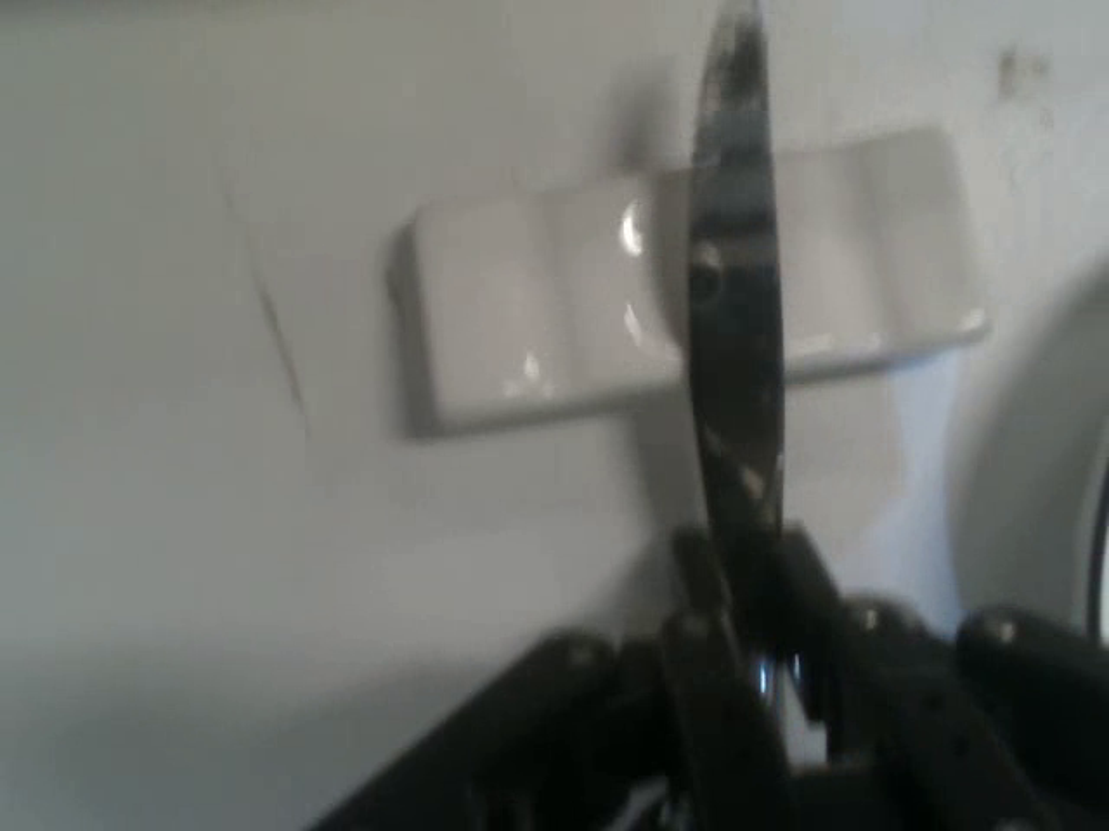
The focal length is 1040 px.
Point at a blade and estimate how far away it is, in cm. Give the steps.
Pixel: (737, 381)
Edge pixels: (688, 279), (778, 277)
Size in the image = √((778 - 688)² + (279 - 277)²) = 90 px
Actual size ≈ 1.5 cm
Depth = focal length · actual size / size in the image = 1040 · 1.5 / 90 = 17.3 cm
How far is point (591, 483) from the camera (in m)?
0.209
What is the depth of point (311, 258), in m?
0.209
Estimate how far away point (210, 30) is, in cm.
21.1
